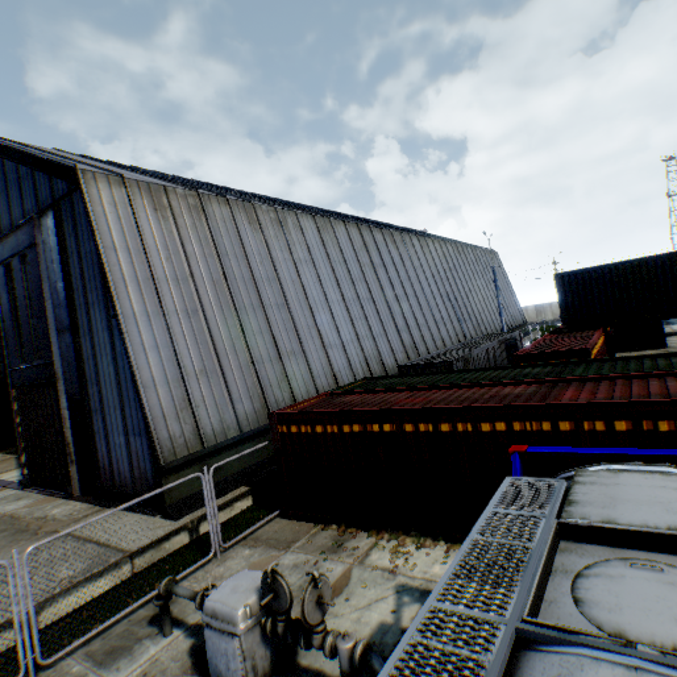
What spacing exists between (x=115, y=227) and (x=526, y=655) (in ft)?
49.6

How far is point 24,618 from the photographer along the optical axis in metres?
7.84

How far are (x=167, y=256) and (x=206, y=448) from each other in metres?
6.72

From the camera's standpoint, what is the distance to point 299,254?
2078 cm

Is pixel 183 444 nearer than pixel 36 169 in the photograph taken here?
Yes

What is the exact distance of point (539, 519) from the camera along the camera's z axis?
156 inches

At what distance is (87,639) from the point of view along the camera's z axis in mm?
8738

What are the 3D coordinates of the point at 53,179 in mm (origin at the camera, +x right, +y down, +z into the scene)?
(-10087, -5707, 15437)

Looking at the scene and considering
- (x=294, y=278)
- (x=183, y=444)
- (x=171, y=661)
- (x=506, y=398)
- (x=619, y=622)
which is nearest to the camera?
(x=619, y=622)

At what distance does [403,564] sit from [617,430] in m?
5.00

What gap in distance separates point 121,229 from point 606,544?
49.4ft

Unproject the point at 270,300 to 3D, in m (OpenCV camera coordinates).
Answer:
(-2.83, -1.66, 18.17)

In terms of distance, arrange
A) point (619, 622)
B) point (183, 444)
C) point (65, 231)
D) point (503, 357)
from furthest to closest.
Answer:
point (503, 357)
point (65, 231)
point (183, 444)
point (619, 622)

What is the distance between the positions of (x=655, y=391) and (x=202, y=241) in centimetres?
1503

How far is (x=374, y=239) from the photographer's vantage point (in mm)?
27301

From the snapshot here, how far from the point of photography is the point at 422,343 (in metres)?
27.4

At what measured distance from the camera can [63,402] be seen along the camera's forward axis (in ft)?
53.7

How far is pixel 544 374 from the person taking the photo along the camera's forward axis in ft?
36.5

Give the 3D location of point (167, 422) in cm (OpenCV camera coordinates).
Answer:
(-504, 244, 1317)

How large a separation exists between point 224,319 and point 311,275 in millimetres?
6180

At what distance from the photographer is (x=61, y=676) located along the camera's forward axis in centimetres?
787

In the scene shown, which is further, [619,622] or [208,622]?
[208,622]

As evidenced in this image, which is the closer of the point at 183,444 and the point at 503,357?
the point at 183,444
